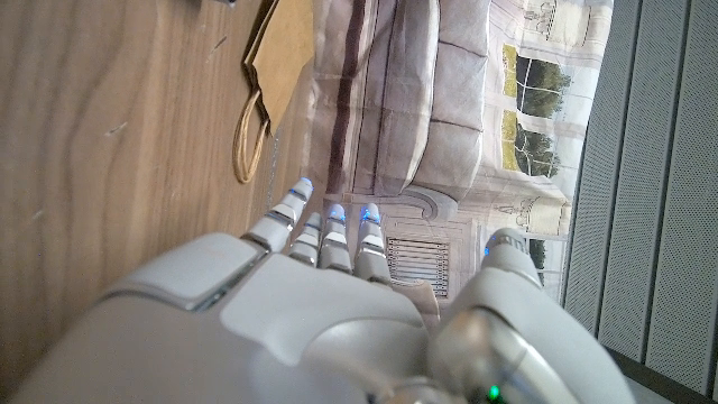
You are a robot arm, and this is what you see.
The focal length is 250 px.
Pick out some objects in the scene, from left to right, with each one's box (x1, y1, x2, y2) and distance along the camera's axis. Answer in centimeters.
1. brown paper bag: [233, 0, 314, 183]; 28.7 cm
2. grey perforated panel: [564, 0, 639, 332]; 130.9 cm
3. grey perforated panel: [599, 0, 688, 361]; 117.8 cm

